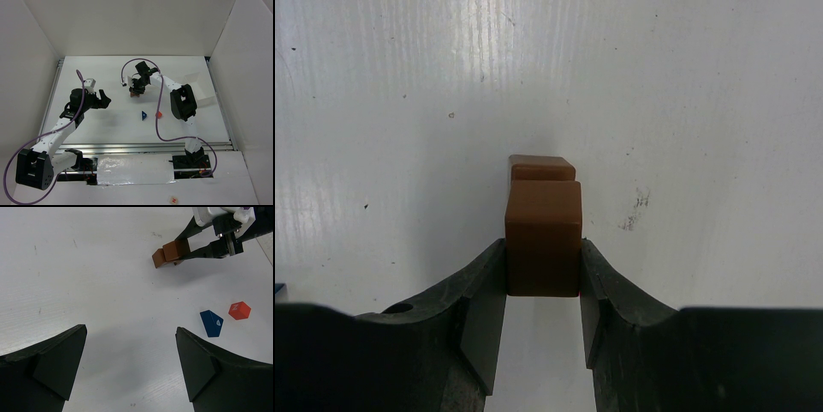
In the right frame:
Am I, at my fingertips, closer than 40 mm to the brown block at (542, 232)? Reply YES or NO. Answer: YES
